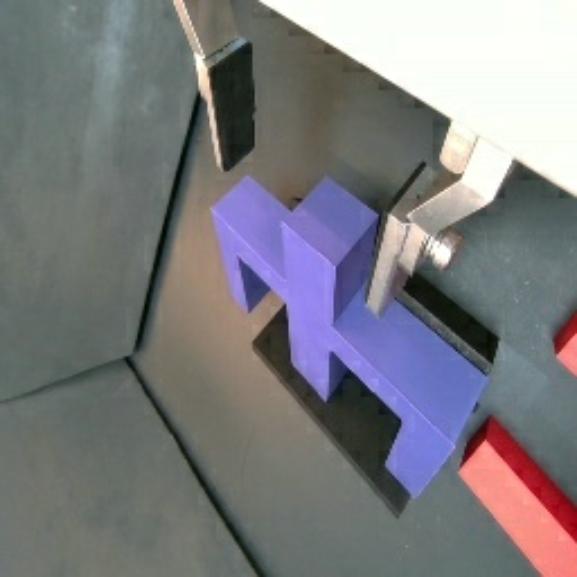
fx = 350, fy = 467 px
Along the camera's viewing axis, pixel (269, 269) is 7 in out.
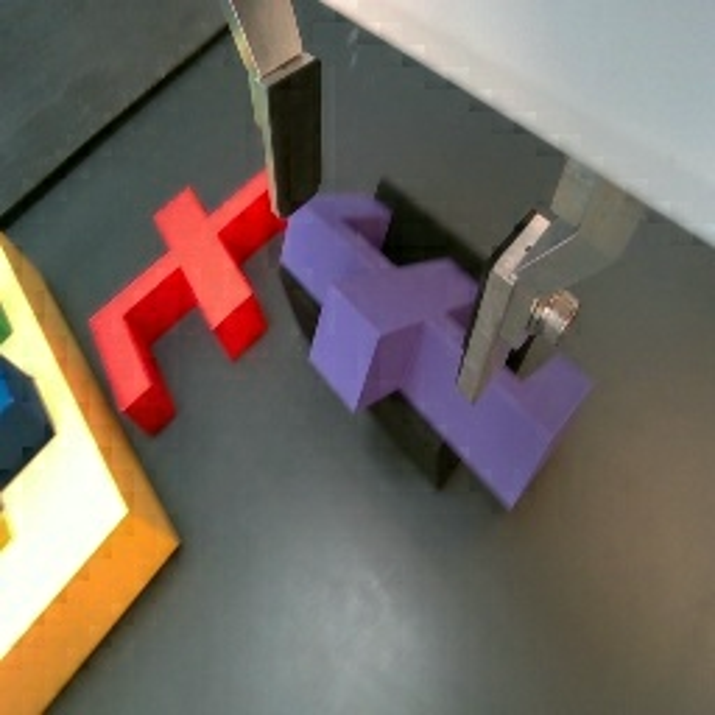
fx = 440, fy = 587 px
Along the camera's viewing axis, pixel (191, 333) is 12 in out.
